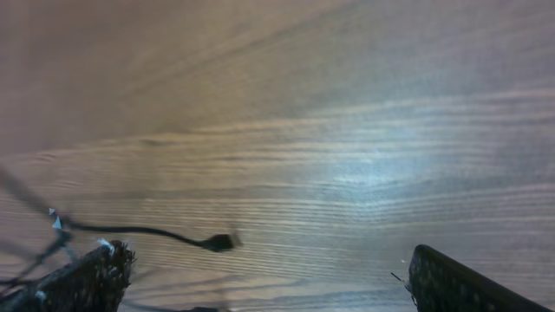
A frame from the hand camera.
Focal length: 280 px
### How far off is the point at (315, 77) from whoever took this picture? A rough figure will do.
29 centimetres

### In terms of depth, which comes first from the camera: the point at (476, 256) or the point at (424, 55)?
The point at (476, 256)

### From where the camera is, is the point at (215, 29) the more distant one compared to the point at (23, 206)?
No

### So how far is the point at (39, 159) from the point at (23, 206)? A rough figure will do.
8 centimetres

### Can you tell how far the point at (328, 232) is from the camera? A rough figure will do.
26 centimetres

### I want to know how far the point at (39, 159) is from the camera. A rough figure will do.
44 centimetres

### Tell me the distance between the point at (424, 55) and the point at (328, 232). A rough figure will do.
18 centimetres

### I'd like to know the distance between the point at (315, 77) and the point at (215, 29). A rough figure will do.
15 centimetres

